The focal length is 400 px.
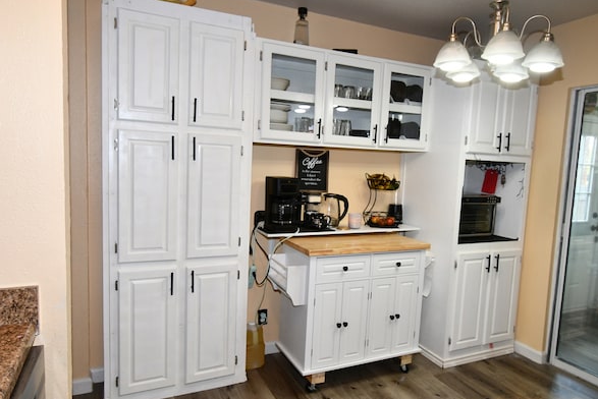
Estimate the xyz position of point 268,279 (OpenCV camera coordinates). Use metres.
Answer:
(-0.24, 0.63, 3.15)

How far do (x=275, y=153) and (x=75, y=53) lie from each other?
1445mm

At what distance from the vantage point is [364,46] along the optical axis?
3336mm

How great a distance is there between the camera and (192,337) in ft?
8.46

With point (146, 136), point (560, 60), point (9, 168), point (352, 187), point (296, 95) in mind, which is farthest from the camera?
point (352, 187)

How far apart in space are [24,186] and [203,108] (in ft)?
4.49

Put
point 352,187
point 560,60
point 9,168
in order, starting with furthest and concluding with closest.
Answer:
point 352,187
point 560,60
point 9,168

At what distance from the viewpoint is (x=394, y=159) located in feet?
11.7

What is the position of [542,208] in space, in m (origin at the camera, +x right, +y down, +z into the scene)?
(2.01, 0.07, 3.25)

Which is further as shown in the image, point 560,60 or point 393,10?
point 393,10

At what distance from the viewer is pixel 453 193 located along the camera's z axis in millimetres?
3028

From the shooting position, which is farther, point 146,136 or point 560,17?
point 560,17

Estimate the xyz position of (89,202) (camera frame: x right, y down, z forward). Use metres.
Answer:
(-1.36, 0.02, 2.64)

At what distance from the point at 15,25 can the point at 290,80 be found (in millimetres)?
1819

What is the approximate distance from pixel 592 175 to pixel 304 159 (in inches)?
88.2

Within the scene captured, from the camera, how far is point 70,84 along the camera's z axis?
99.9 inches

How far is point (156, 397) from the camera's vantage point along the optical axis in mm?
2567

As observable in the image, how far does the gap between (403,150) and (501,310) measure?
5.18ft

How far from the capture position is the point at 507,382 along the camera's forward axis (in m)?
2.93

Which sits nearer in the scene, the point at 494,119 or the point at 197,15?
the point at 197,15

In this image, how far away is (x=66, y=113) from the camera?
134cm

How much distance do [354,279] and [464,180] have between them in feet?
4.25

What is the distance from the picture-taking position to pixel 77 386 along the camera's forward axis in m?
2.64
